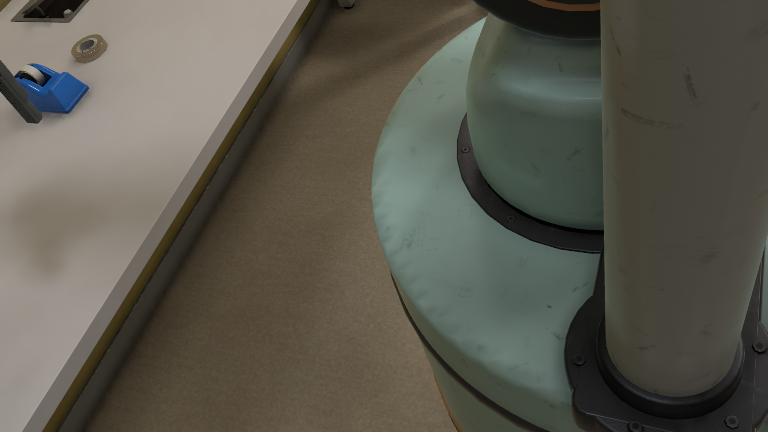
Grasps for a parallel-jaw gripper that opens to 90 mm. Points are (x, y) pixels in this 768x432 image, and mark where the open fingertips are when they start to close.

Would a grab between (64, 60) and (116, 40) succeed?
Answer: Yes

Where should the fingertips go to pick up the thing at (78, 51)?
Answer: [[68, 63], [111, 38]]

